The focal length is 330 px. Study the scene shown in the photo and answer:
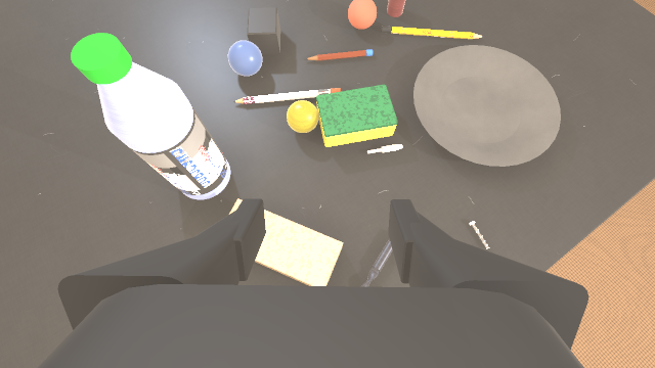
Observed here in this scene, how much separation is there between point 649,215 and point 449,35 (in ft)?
4.92

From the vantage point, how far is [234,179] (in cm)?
38.1

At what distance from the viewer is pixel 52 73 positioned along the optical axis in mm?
437

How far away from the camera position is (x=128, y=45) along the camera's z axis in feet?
1.49

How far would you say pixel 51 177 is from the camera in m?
0.38

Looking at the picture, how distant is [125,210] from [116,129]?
15.9 cm

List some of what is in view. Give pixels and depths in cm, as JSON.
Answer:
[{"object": "plug", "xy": [386, 148], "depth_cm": 38.8}, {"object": "bolt", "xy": [479, 234], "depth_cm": 35.3}, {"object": "box", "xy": [297, 250], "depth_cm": 32.6}, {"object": "pen", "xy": [286, 96], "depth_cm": 41.4}, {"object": "ball", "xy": [302, 117], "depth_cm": 37.2}, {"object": "sponge", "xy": [356, 116], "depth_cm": 37.7}]

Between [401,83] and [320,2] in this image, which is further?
[320,2]

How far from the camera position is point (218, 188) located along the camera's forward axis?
1.200 ft

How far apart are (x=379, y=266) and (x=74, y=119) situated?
1.350 ft

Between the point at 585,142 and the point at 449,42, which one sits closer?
the point at 585,142

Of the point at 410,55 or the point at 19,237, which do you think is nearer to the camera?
the point at 19,237

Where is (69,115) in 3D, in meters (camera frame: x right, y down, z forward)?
(-0.325, -0.087, 0.413)

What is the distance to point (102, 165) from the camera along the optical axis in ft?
1.27

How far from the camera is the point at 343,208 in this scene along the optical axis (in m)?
0.37

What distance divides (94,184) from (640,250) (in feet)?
5.85

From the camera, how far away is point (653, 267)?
127.5cm

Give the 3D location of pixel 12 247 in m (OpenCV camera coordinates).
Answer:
(-0.336, 0.068, 0.351)
